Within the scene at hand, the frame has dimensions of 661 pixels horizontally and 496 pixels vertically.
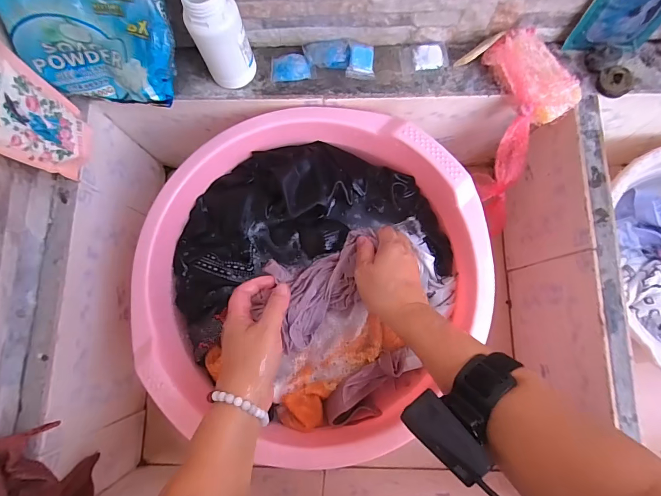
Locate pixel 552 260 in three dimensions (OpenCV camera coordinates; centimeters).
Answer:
(28.6, 1.6, 47.5)

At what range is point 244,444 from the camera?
308mm

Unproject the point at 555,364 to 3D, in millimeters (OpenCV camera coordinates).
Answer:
(284, 147, 465)

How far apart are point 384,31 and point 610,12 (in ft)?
0.804

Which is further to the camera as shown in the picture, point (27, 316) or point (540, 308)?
point (540, 308)

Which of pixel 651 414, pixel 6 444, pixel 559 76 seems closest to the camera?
pixel 6 444

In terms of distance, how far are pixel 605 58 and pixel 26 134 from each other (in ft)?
2.084

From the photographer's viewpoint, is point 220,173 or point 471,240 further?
point 220,173

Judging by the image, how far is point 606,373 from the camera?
1.260ft

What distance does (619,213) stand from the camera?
1.854ft

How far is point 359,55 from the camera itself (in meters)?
0.448

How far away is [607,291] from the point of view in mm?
399

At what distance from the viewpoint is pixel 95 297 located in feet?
1.553

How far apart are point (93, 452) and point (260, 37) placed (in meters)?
0.555

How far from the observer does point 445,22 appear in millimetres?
429

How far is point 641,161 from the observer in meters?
0.520

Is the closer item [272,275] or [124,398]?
[272,275]

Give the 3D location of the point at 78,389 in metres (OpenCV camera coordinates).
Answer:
(-0.301, 0.169, 0.441)

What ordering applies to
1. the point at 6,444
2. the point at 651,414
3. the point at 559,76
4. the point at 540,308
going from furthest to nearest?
the point at 651,414
the point at 540,308
the point at 559,76
the point at 6,444

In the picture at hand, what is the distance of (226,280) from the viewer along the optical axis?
0.455 meters

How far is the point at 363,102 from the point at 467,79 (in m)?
0.128

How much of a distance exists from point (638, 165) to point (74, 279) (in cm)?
75.4

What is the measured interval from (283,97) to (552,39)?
0.335m
